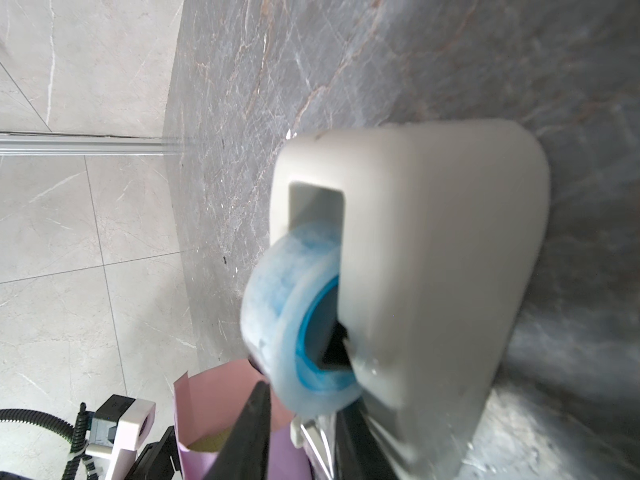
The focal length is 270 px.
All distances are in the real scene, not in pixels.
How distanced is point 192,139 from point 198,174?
0.05 meters

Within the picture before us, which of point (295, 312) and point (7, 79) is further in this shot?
point (7, 79)

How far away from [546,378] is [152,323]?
2.729 ft

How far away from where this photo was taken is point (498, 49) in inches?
2.83

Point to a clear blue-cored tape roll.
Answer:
(279,317)

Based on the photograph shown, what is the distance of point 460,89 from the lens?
8.1 centimetres

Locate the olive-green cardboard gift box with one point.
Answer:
(205, 445)

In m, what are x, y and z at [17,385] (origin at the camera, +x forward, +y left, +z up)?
(0.549, 0.671, -0.303)

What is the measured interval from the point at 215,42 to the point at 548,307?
28.8cm

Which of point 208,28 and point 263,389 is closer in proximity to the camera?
point 263,389

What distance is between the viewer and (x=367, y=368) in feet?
0.21

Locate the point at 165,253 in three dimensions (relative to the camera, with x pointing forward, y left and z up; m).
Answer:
(0.730, 0.437, -0.036)

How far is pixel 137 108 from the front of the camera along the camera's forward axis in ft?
1.81

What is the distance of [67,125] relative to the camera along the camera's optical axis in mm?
565

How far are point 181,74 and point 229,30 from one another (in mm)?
206

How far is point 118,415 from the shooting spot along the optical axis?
243mm

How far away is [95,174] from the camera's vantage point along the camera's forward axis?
649 mm

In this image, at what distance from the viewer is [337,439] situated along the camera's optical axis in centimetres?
8.0

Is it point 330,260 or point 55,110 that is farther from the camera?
point 55,110
